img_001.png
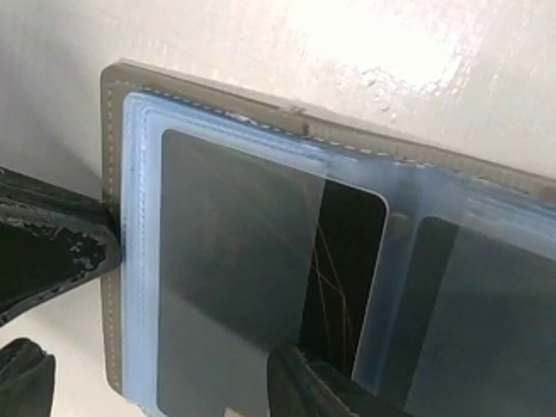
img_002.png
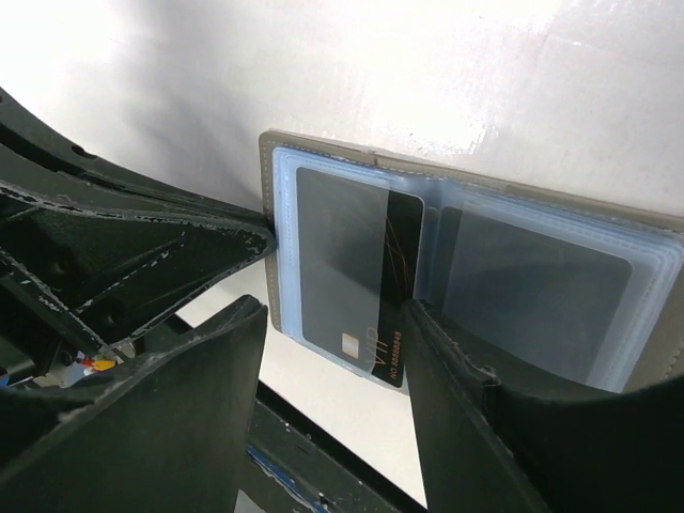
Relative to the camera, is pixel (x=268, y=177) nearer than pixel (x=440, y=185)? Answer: no
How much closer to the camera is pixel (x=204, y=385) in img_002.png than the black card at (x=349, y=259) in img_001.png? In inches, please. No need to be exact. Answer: 2 in
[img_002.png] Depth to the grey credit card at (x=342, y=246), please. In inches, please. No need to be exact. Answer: 6 in
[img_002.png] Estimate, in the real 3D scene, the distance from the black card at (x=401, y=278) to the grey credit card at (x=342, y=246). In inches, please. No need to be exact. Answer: 1 in
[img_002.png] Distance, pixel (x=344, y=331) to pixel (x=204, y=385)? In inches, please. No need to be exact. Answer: 4 in
